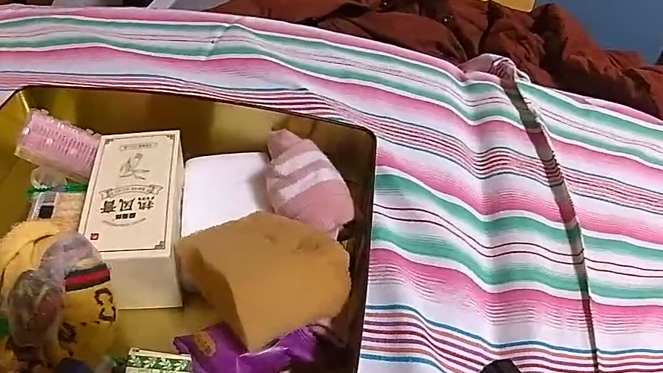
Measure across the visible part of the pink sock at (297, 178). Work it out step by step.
Actual span ≈ 5.0 cm
Opposite edges: (268, 167), (351, 199)
Span in pixels = √((351 − 268)² + (199 − 167)²) = 89 px
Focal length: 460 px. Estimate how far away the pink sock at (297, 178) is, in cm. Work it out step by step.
Distance from the camera = focal length × actual span ÷ span in pixels = 460 × 5.0 ÷ 89 = 25.8 cm
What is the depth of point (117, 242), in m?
0.215
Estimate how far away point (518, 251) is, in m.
0.290
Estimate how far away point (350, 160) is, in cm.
28.8
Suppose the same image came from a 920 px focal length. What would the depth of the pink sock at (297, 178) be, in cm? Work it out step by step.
Distance from the camera = focal length × actual span ÷ span in pixels = 920 × 5.0 ÷ 89 = 51.7 cm
